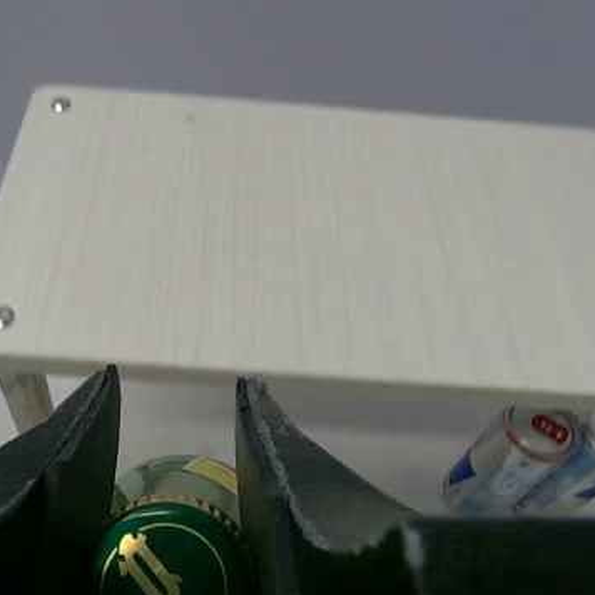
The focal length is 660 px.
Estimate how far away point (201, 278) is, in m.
0.325
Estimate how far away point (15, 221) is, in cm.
33.8
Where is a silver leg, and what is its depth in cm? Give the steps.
Position in the image: (25, 390)
Edge pixels: (6, 404), (48, 386)
Size in pixels = sqrt((48 - 6)^2 + (404 - 386)^2) = 46 px
True size ≈ 2.4 cm
Distance from the camera = focal length * true size / size in pixels = 660 * 2.4 / 46 = 34.4 cm
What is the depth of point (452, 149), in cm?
39.8
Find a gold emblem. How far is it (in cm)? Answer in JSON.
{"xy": [136, 554], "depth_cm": 9.4}
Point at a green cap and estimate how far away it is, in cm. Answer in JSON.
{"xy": [172, 592], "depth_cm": 9.2}
